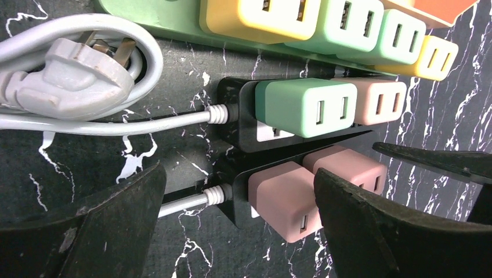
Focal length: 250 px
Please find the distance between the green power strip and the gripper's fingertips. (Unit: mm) 90 mm
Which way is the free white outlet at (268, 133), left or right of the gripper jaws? right
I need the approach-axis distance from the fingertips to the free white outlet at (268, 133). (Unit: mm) 33 mm
